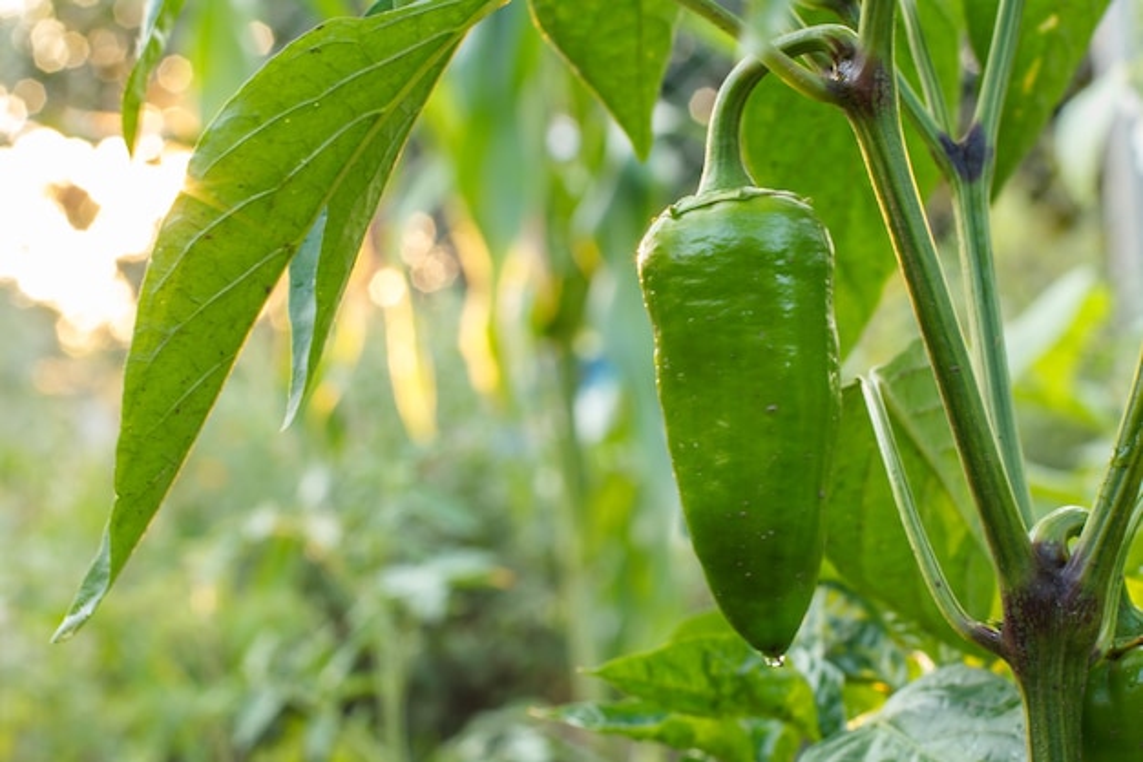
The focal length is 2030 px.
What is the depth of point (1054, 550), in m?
0.353
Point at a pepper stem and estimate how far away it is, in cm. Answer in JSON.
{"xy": [740, 92], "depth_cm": 37.7}
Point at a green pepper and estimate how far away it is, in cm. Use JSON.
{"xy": [747, 382], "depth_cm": 35.8}
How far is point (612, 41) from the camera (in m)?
0.435
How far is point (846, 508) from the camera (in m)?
0.428
